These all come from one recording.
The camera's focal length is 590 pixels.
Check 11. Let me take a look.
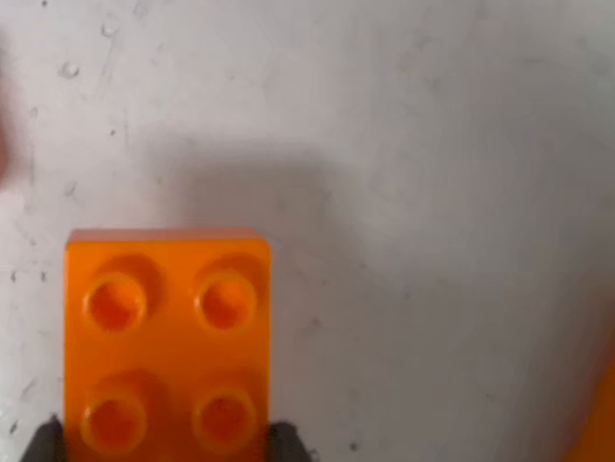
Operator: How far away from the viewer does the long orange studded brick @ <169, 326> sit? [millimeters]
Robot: 88 mm
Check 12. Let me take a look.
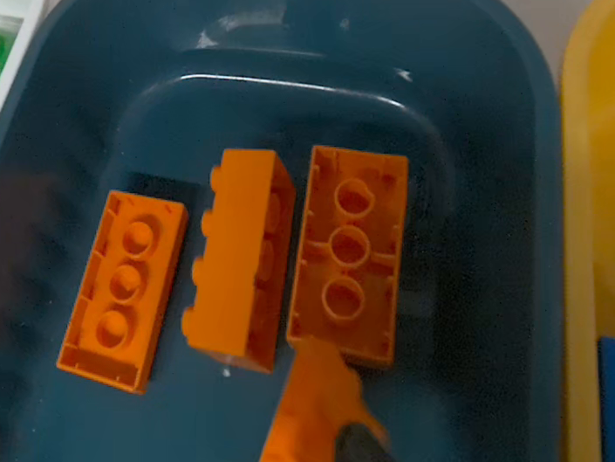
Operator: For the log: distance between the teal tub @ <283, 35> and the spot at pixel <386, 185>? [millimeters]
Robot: 65 mm
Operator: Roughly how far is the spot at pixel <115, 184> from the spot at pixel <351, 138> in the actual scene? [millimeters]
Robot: 96 mm
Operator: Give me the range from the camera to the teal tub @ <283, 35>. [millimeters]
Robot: 222 mm
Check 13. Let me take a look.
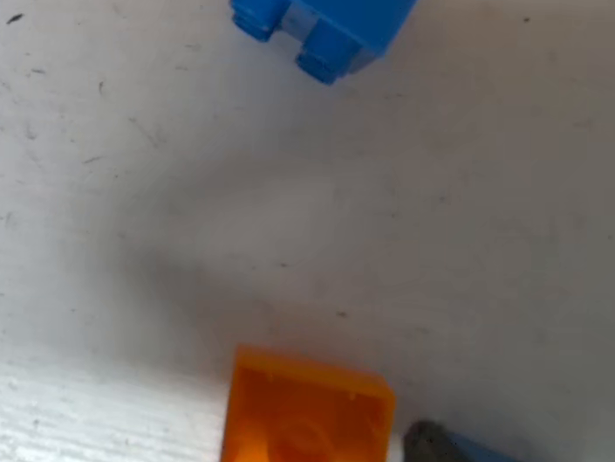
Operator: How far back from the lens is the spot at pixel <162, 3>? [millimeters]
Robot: 127 mm
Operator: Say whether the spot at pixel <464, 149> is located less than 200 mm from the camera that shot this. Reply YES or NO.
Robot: YES
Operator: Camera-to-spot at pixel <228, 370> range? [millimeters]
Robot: 140 mm
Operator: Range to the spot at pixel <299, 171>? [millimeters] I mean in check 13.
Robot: 135 mm
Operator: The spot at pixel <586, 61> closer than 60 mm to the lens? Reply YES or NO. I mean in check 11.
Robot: NO
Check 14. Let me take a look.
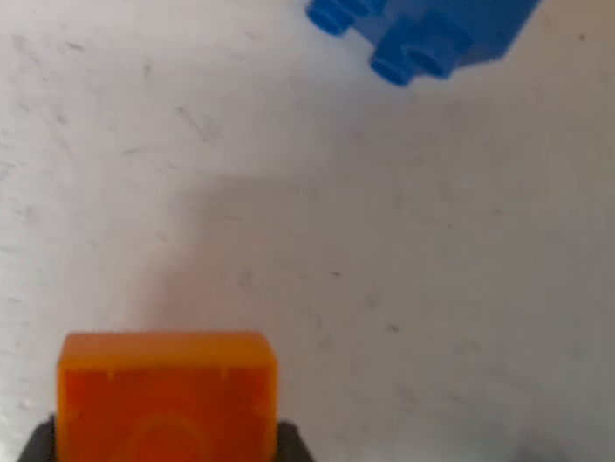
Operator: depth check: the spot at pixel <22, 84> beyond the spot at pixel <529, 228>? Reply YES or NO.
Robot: NO
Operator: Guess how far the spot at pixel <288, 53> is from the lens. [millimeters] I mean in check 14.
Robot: 123 mm
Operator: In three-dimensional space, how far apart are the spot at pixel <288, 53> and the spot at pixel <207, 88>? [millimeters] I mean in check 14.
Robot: 19 mm
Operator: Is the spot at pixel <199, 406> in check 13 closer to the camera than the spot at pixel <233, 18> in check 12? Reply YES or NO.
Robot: YES
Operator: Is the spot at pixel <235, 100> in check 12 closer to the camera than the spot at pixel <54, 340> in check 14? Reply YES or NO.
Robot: NO
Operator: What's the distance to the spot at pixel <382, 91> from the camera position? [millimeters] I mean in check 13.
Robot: 134 mm
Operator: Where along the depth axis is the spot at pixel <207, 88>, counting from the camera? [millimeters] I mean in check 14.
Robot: 120 mm
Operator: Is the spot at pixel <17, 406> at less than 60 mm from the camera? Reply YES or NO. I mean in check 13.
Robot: NO
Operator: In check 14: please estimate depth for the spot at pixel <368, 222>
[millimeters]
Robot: 133 mm
